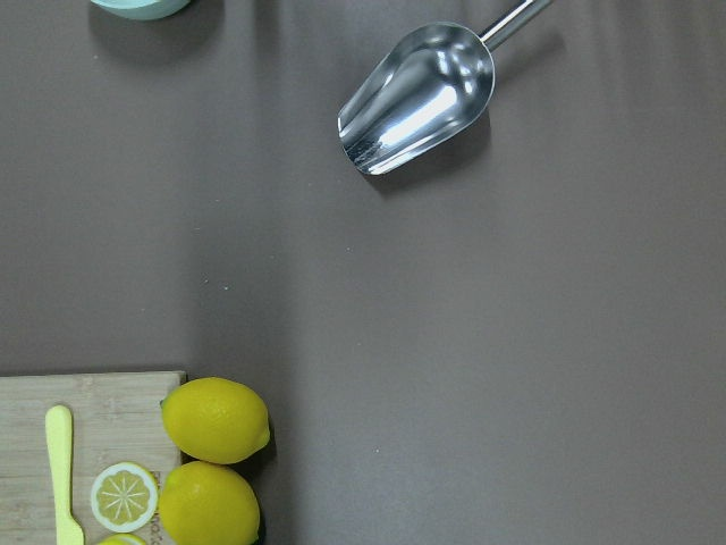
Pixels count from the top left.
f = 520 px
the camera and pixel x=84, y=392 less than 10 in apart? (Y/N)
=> N.
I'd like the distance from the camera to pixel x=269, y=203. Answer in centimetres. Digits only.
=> 48.7
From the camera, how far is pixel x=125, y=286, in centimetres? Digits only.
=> 48.7
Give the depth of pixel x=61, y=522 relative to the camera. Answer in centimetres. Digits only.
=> 44.7
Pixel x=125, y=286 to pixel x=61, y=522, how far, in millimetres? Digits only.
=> 208
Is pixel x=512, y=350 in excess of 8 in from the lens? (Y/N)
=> Y.
